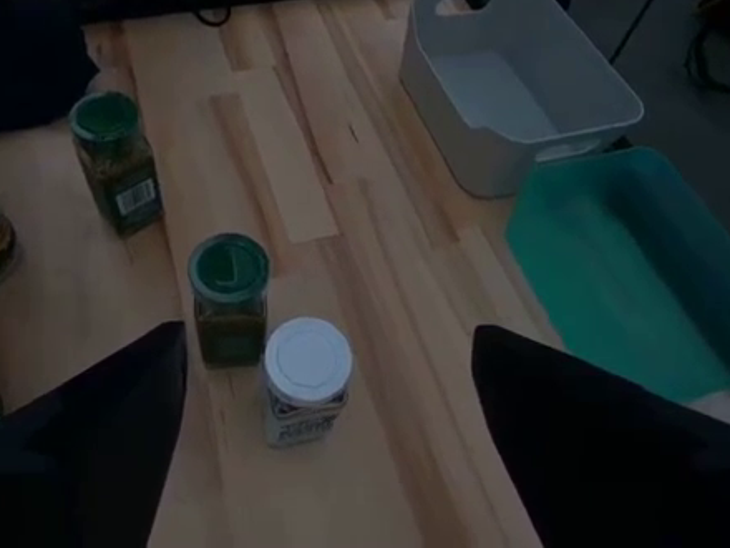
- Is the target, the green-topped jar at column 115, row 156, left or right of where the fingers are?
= left
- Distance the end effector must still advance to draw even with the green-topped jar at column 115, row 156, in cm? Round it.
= 26
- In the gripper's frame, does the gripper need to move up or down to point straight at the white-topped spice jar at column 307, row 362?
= down
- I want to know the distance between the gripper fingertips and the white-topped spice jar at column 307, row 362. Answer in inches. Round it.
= 7
